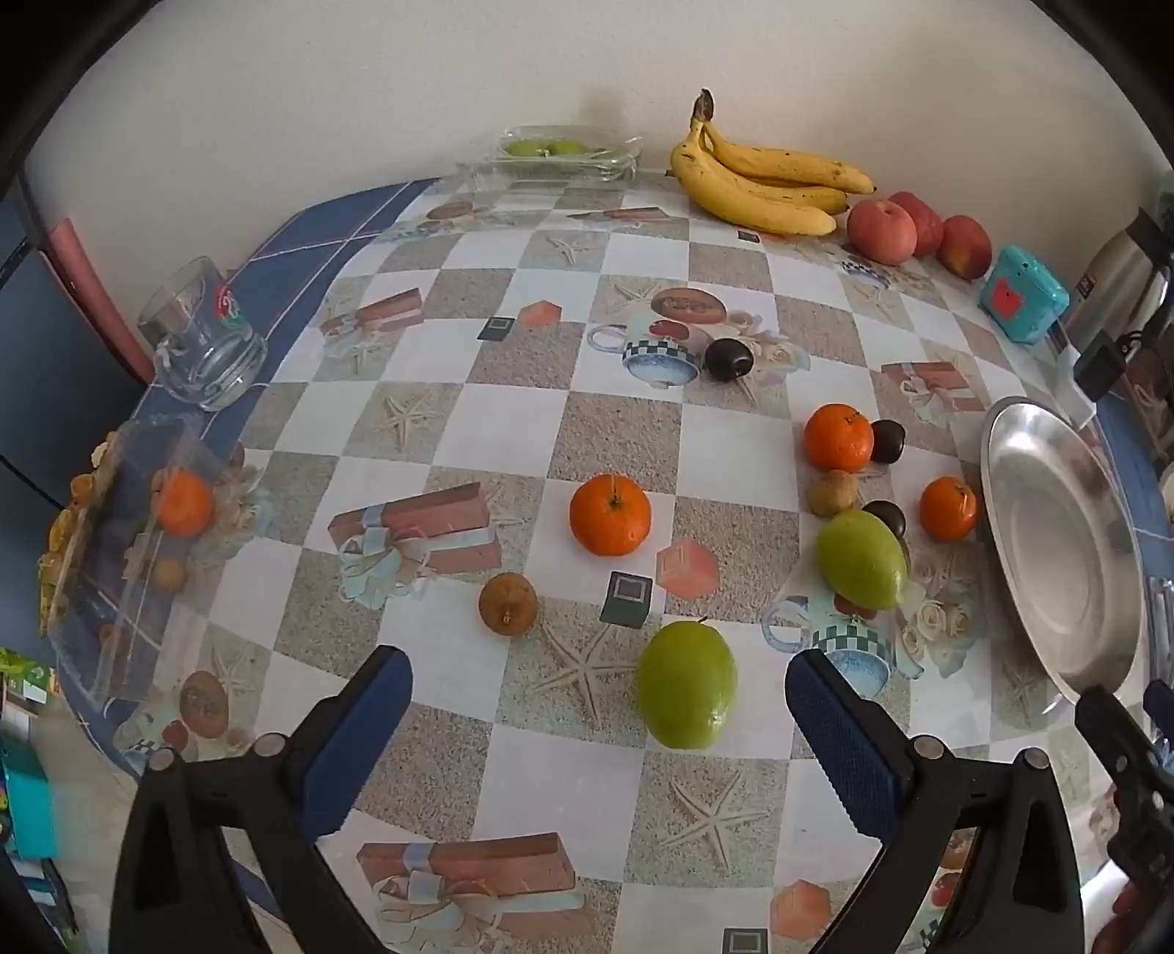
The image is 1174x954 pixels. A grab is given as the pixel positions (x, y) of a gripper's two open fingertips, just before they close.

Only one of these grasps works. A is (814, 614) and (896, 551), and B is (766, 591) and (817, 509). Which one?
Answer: A

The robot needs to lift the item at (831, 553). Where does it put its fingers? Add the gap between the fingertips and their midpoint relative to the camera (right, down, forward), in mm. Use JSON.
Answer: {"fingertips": [[817, 498], [873, 651]], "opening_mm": 81, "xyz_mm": [121, 26, 192]}

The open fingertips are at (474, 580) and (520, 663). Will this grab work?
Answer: Yes

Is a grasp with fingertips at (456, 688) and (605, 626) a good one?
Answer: No

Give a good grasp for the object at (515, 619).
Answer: [[473, 644], [553, 575]]

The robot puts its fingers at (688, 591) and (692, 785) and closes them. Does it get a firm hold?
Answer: Yes

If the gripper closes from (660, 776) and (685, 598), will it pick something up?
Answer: Yes

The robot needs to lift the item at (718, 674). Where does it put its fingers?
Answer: [[608, 693], [748, 679]]

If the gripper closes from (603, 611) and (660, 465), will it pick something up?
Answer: Yes

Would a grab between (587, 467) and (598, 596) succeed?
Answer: Yes

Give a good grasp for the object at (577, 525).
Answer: [[549, 526], [671, 525]]

